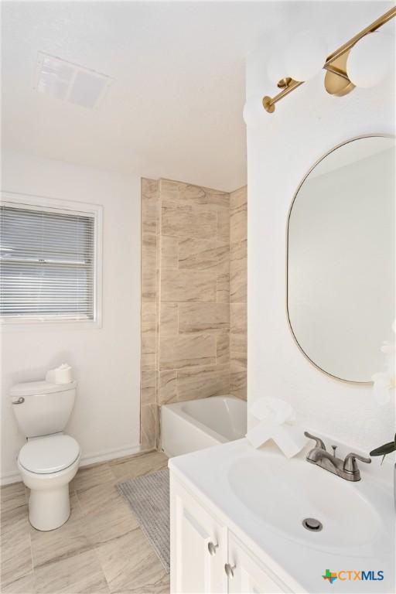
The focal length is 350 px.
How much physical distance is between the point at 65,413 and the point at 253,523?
6.65 feet

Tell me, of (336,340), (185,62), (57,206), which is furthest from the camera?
(57,206)

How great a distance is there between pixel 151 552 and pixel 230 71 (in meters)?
2.53

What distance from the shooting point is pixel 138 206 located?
10.3ft

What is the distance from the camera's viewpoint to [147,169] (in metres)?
2.96

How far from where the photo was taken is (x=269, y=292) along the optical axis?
1.53 meters

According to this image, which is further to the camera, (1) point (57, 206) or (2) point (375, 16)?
(1) point (57, 206)

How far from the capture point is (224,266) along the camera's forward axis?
3.50m

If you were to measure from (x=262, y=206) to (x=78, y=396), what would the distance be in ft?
7.16

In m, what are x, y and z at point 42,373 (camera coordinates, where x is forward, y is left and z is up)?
(2.70, 1.20, -0.60)

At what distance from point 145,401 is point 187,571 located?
2012mm

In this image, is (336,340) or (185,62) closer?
(336,340)

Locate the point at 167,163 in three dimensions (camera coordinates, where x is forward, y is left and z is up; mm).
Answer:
(2805, 246, 1076)

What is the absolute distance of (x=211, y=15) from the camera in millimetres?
1340

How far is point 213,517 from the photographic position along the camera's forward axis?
1.02m

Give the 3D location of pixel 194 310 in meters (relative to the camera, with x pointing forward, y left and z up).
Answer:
(3.30, 0.03, -0.13)

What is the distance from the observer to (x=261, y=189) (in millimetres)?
1584

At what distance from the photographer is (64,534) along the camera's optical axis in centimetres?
206

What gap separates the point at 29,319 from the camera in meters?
2.67

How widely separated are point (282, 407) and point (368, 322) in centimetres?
48

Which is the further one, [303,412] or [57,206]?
[57,206]

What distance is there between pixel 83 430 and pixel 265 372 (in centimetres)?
199

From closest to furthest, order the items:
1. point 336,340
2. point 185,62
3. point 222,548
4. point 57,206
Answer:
point 222,548 → point 336,340 → point 185,62 → point 57,206
